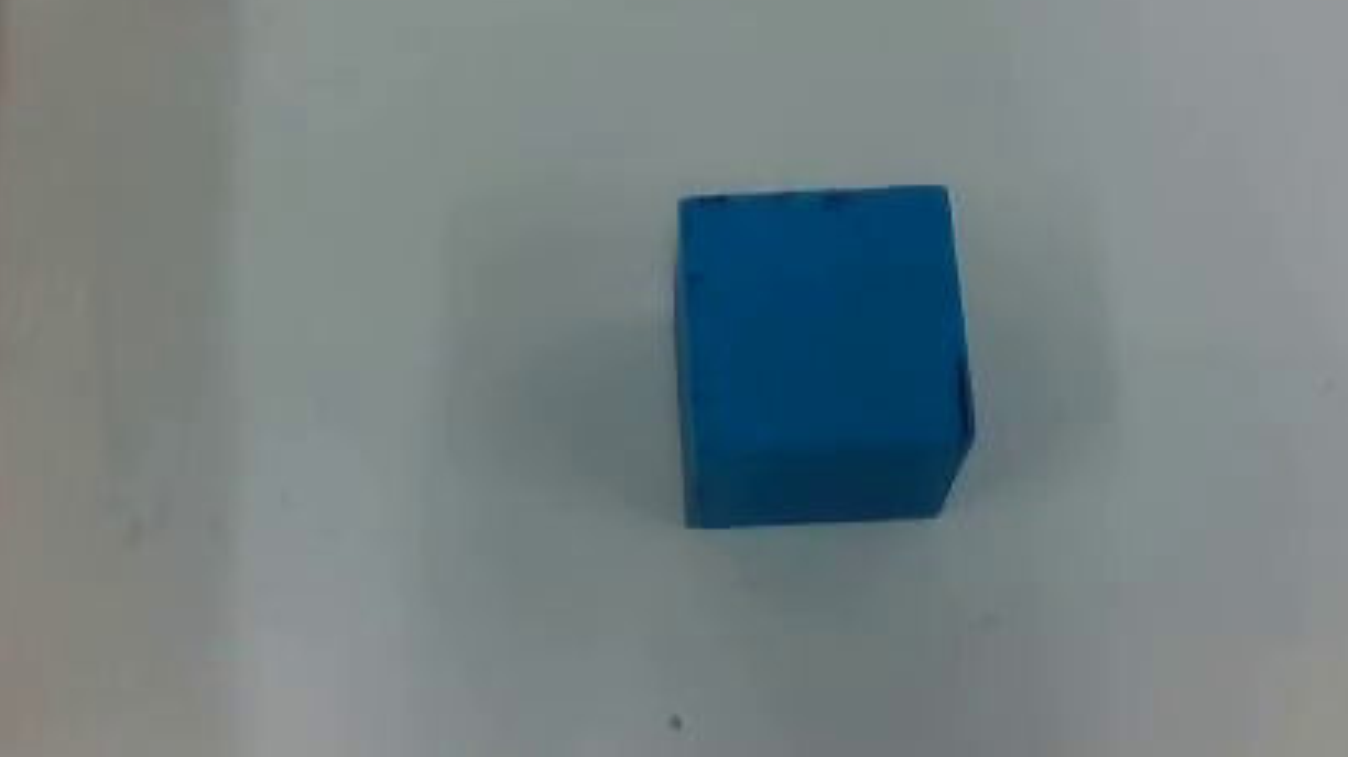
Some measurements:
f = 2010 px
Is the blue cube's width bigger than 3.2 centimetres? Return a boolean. true
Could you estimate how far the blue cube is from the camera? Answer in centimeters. 35.0 centimetres
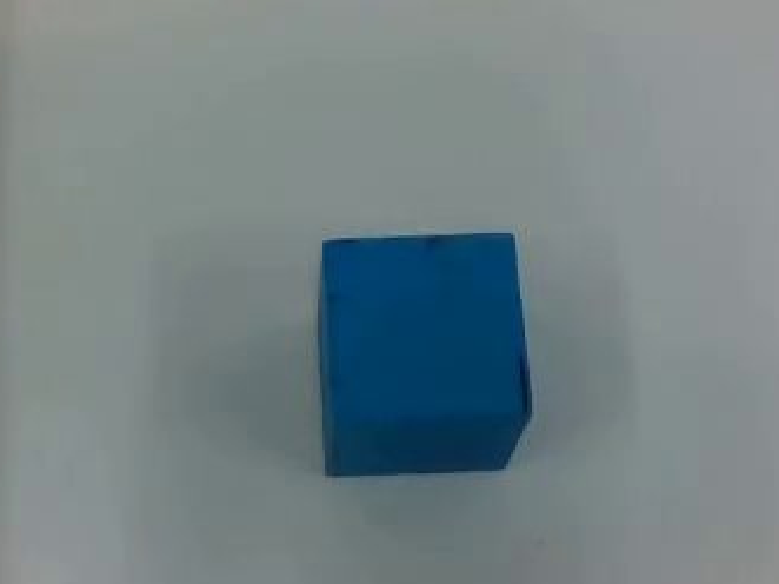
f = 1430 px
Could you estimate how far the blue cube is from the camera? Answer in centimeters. 35.2 centimetres
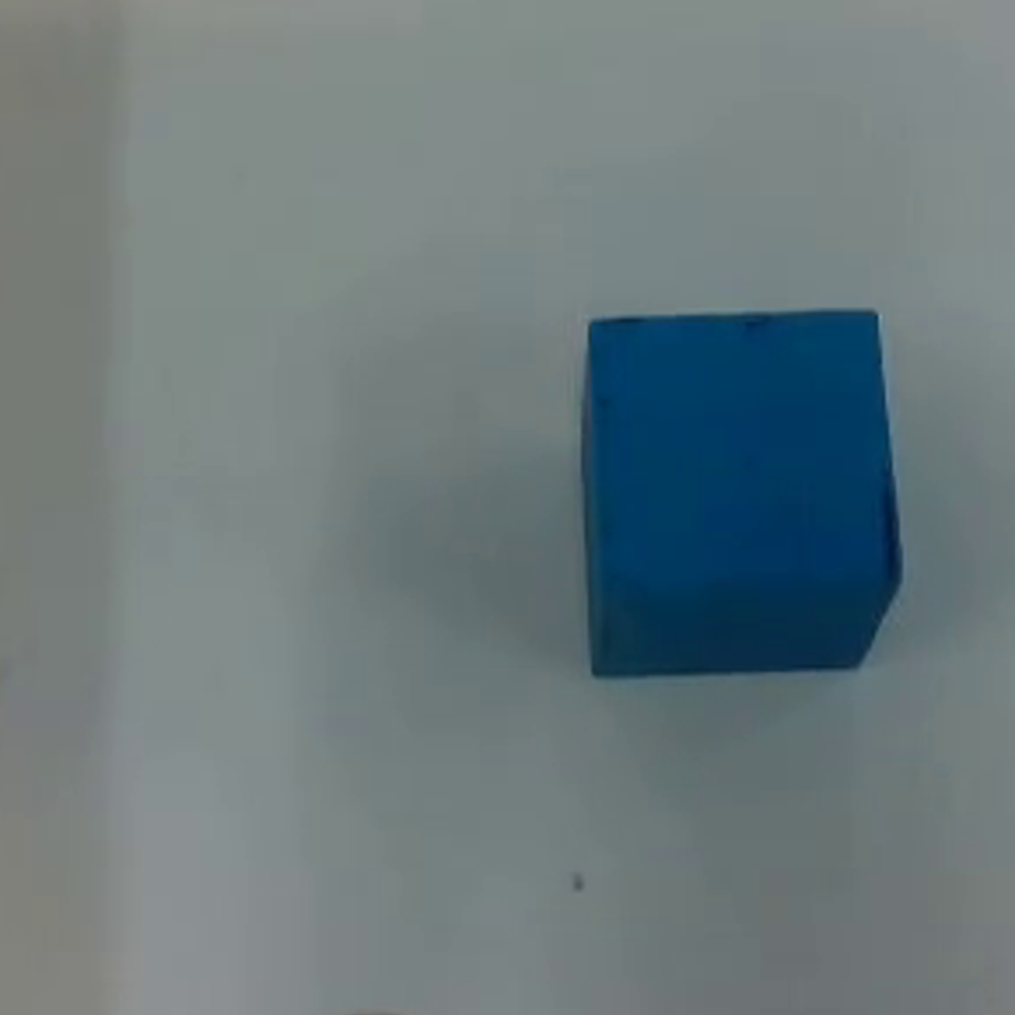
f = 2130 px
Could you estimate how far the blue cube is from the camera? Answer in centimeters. 34.8 centimetres
